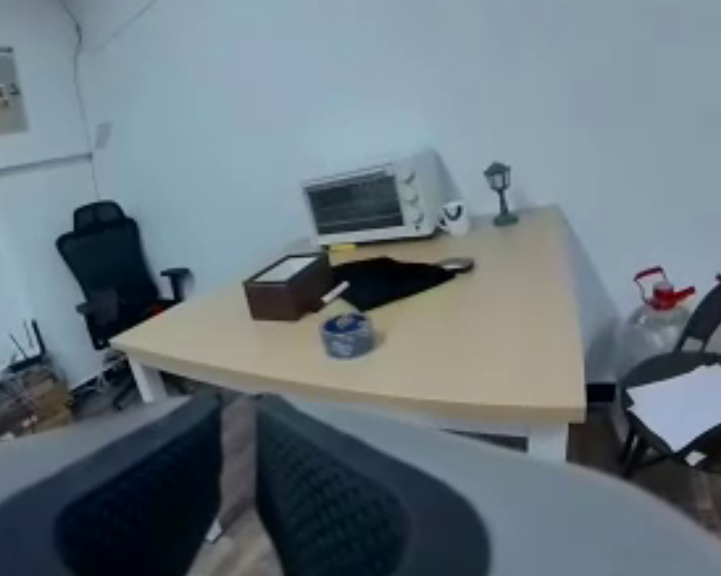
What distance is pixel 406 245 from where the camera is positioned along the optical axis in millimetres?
1275

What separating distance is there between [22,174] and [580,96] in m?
2.656

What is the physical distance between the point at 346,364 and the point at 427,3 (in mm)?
1201

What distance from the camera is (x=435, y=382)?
1.928 ft

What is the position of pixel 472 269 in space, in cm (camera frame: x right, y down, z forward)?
(26.1, -3.9, 96.2)

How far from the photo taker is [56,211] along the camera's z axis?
73.00 inches

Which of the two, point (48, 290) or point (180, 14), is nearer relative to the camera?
point (180, 14)

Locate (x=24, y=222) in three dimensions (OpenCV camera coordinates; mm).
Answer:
(-1869, -302, 1692)

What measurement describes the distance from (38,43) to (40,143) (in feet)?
2.274

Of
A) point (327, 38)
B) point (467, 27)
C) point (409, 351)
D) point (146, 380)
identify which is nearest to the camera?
point (409, 351)

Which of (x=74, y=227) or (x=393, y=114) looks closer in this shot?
(x=393, y=114)

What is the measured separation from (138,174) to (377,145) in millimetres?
1493

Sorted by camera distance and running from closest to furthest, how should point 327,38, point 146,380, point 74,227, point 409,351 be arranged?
point 409,351, point 146,380, point 327,38, point 74,227

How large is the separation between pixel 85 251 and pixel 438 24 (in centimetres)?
211.0

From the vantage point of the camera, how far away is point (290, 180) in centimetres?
163.6

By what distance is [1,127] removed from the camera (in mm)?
1479

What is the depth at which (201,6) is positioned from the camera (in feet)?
4.728

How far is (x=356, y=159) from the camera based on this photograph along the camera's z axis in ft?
4.893

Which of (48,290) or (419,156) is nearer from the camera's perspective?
(419,156)

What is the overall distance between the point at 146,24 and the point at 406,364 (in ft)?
6.982

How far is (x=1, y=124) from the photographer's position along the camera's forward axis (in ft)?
4.832

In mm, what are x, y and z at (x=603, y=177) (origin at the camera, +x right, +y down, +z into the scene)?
(779, -308, 1203)

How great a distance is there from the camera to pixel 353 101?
1.396 metres
